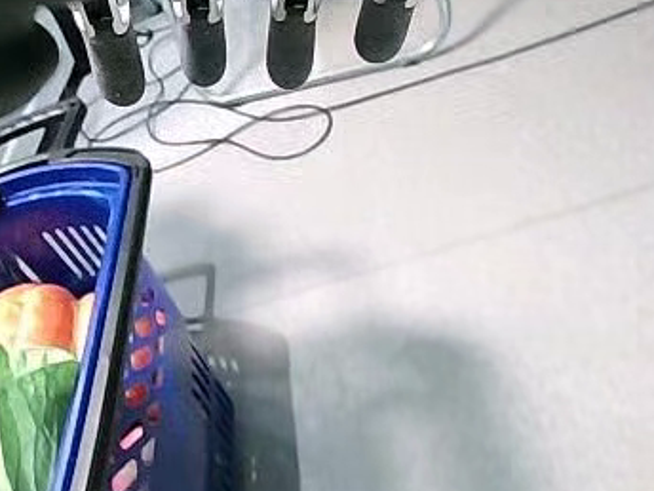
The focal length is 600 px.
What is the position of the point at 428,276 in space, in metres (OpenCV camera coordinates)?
(0.128, 0.040, 0.786)

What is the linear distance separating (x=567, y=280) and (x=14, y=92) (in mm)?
736

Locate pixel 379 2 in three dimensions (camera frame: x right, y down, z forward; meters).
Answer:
(0.014, -0.064, 0.164)

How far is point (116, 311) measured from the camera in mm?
323

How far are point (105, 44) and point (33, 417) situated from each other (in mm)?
268

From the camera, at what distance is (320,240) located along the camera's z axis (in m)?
0.877

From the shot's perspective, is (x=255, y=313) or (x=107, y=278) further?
(x=255, y=313)

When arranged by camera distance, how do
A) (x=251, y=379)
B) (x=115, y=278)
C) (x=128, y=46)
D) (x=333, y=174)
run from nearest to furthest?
(x=128, y=46) → (x=115, y=278) → (x=251, y=379) → (x=333, y=174)

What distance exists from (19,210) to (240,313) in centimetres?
38.8

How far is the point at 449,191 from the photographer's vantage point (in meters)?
0.870

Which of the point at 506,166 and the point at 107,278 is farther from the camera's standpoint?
the point at 506,166

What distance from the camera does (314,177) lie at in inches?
37.85

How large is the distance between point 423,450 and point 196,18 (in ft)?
1.902

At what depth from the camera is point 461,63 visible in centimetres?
101.7

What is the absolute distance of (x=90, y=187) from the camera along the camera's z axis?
0.475 m

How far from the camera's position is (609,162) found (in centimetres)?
82.7

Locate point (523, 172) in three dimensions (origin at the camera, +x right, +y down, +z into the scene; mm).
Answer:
(262, -98, 855)

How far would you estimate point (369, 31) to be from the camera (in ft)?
0.580

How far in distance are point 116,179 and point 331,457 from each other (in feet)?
1.314

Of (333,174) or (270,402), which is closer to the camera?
(270,402)

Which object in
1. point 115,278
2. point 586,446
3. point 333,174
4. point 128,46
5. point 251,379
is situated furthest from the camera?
point 333,174

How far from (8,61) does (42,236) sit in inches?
19.60

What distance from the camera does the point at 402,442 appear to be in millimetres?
664
